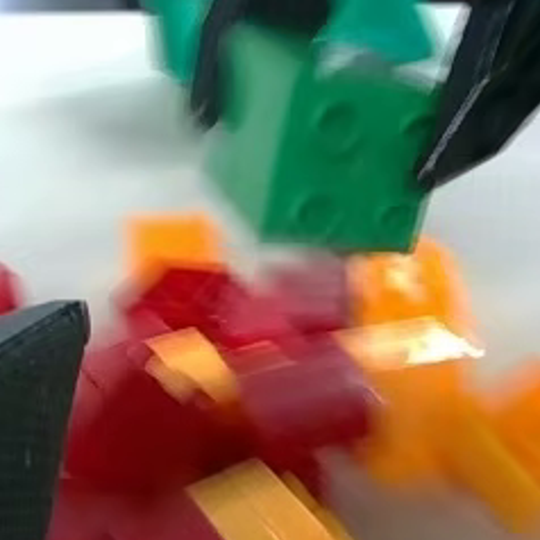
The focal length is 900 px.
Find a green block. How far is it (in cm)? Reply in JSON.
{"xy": [314, 148], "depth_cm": 17.5}
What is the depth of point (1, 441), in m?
0.076
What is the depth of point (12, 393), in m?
0.079
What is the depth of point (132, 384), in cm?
20.7
